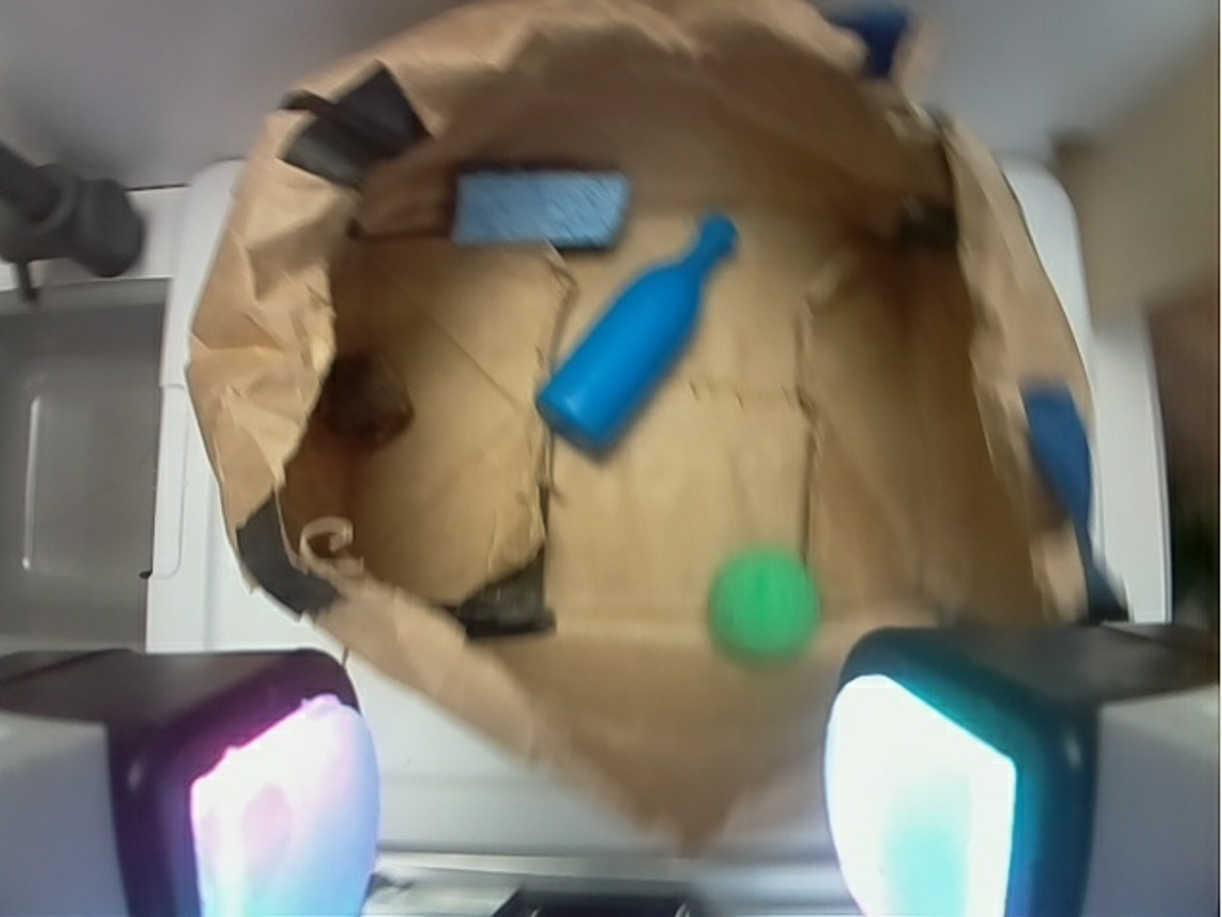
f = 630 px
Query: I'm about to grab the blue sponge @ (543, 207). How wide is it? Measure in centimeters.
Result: 2.9 centimetres
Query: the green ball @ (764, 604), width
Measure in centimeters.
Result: 3.9 centimetres
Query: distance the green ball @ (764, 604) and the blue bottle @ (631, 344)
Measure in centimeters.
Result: 10.8 centimetres
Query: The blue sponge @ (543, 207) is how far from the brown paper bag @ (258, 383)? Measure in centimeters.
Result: 14.7 centimetres
